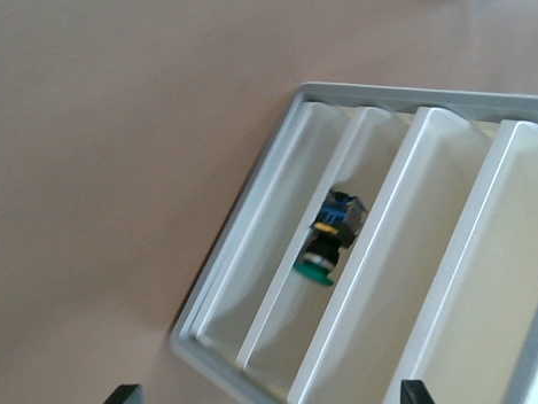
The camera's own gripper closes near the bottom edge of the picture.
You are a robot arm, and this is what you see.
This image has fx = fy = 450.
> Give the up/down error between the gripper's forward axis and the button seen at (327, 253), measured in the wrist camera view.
Up by 21 millimetres.
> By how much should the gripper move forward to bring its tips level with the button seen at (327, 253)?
About 211 millimetres.
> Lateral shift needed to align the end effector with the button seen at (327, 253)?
Right by 31 millimetres.
